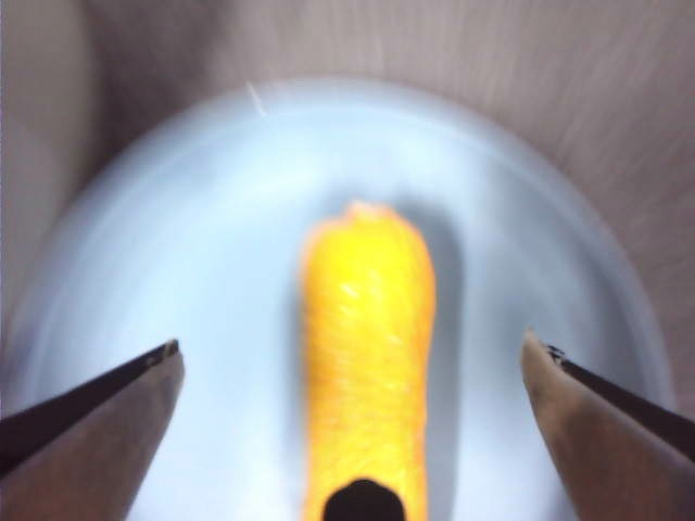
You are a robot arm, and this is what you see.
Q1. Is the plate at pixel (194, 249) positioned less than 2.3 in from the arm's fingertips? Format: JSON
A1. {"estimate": false}

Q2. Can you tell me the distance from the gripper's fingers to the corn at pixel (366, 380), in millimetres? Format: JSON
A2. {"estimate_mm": 9}

